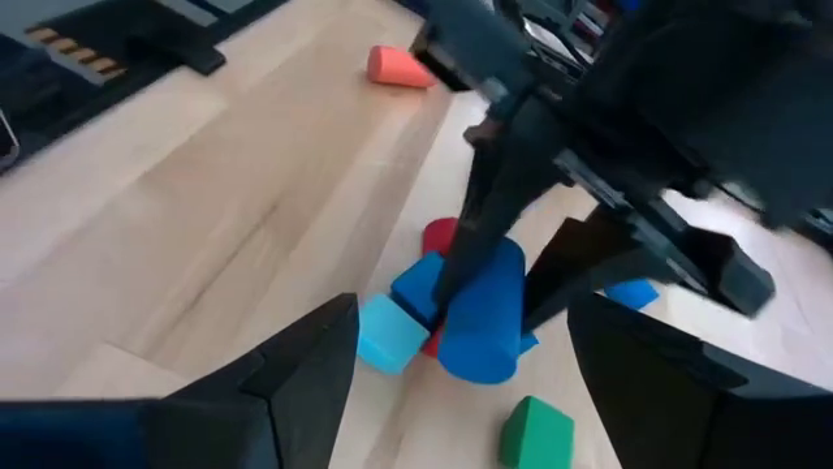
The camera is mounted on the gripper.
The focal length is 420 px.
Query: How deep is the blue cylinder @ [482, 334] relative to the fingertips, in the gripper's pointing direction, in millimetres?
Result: Around 37 millimetres.
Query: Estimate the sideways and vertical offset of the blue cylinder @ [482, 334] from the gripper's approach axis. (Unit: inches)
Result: 0.5 inches to the right / 1.3 inches down.
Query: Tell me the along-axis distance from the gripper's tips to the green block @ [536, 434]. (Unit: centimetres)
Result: Around 6.7 centimetres.
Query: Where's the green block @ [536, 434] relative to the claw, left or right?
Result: Right.
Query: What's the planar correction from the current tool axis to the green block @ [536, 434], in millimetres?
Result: 49 millimetres to the right / 111 millimetres down.
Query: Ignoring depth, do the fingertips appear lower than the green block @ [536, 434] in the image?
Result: No.
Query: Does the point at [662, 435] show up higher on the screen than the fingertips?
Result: No.
